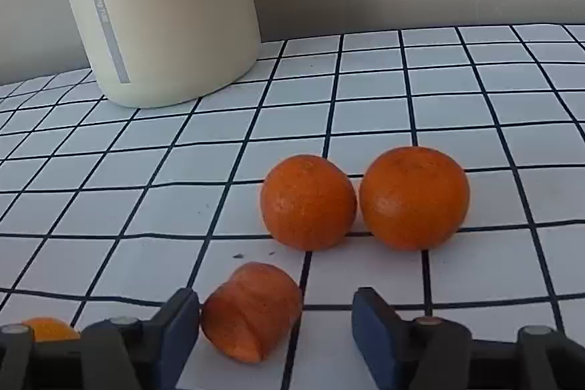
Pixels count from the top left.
If this photo were rotated 90 degrees clockwise, would the round orange near (413, 191) end up nearer the bottom or top?
Answer: Bottom.
Swinging the camera to the left, is the round orange near (413, 191) lost from view later or earlier than the middle of the current shot?
Answer: Earlier.
